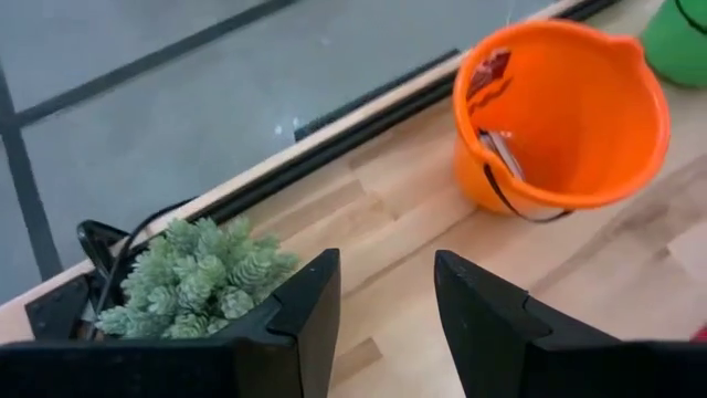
**Which direction should a lid resting on the orange pail at pixel 563,111 be shifted in the image to cover the fuzzy plant at pixel 200,276 instead, left or right?**
left

**From the camera's viewpoint, should the fuzzy plant at pixel 200,276 be moved right or left to close the sideways gap to the orange pail at pixel 563,111?**
right

**Would an on-camera flash light the orange pail at pixel 563,111 less strongly than the fuzzy plant at pixel 200,276?**
yes

